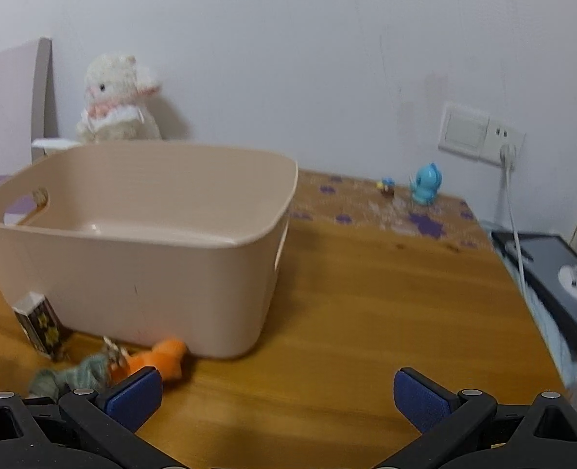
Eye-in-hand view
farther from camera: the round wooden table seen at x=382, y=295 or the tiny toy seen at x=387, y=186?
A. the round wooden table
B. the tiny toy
B
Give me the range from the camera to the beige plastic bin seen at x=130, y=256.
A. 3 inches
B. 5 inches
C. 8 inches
C
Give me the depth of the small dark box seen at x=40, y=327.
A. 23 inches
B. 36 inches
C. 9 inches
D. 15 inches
C
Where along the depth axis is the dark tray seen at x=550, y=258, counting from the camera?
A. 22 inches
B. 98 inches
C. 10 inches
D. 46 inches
A
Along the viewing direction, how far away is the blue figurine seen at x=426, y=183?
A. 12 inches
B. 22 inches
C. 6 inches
B
